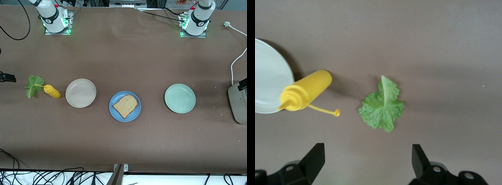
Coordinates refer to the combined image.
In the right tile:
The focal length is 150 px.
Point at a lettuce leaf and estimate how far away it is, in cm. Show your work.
Position in the image: (382, 105)
Edges: (367, 95), (400, 115)
Size in pixels = √((400 − 367)² + (115 − 95)²) = 39 px
True size ≈ 10.9 cm
Depth = focal length × true size / size in pixels = 150 × 10.9 / 39 = 41.9 cm
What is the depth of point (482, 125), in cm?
43.3
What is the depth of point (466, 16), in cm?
33.2
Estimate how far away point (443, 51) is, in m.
0.36
